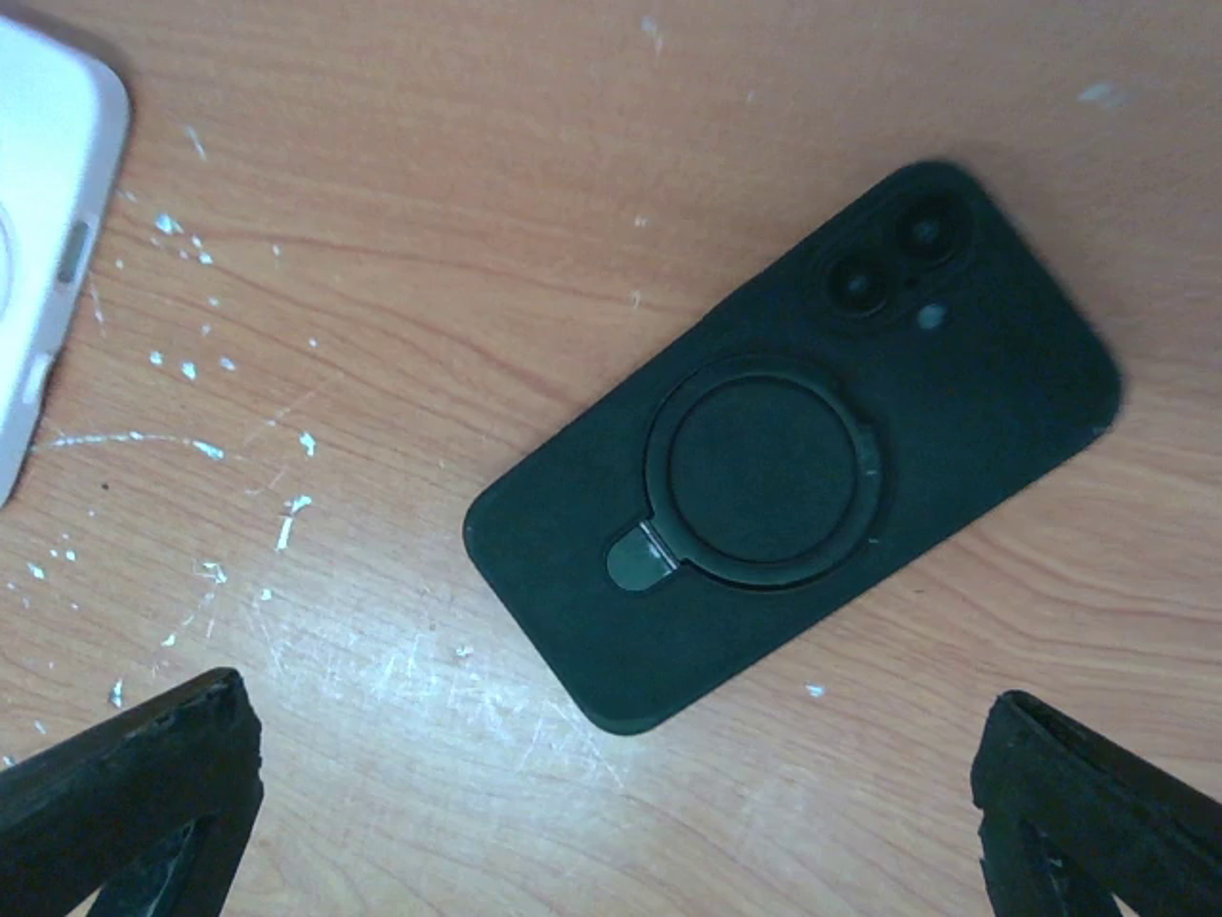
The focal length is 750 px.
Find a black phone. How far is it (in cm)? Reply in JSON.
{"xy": [905, 371], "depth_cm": 16.9}
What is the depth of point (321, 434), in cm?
21.5
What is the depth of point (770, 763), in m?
0.195
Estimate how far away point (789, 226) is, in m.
0.181
